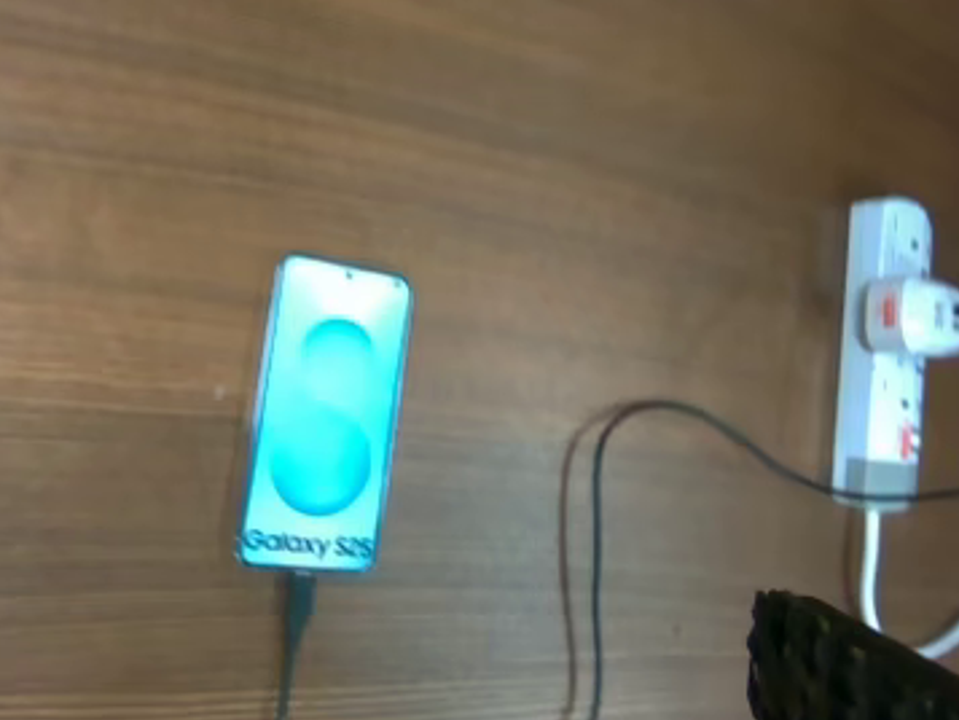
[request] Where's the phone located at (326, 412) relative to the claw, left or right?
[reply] left
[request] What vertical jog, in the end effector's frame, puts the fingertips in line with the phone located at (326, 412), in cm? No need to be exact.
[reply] down by 15 cm
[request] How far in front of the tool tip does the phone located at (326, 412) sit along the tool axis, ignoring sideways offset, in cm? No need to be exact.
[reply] 28 cm
